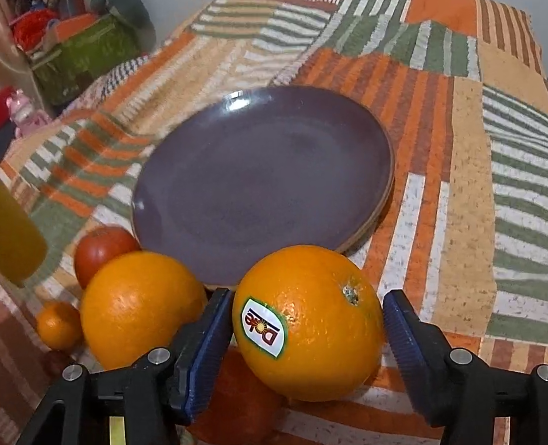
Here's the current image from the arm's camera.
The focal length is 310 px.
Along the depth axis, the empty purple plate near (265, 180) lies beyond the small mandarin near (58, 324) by 6.8 cm.
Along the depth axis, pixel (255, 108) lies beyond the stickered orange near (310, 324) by 17.1 cm.
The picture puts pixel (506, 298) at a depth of 12.9 cm.
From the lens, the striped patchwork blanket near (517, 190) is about 17.5 cm away.
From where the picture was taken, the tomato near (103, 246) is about 16.2 cm away.
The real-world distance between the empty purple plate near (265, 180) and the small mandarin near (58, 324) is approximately 17.4 cm.
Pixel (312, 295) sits 9.7 cm from the camera.
